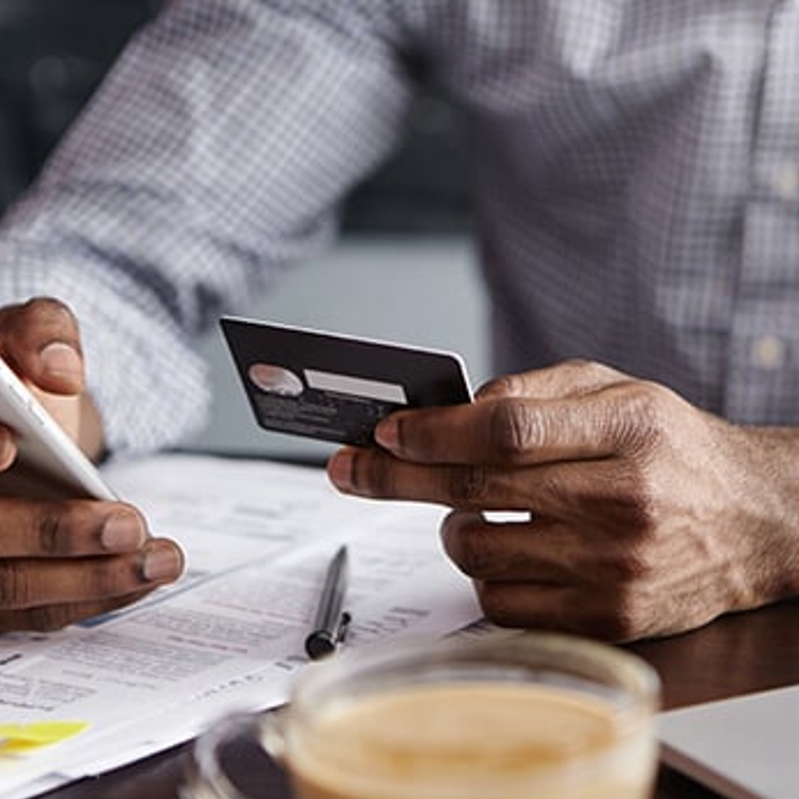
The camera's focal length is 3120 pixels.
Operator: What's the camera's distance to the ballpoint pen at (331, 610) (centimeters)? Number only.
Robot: 108.0
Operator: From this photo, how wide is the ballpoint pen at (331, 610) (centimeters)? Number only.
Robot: 1.1
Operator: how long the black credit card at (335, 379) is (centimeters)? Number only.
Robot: 7.9
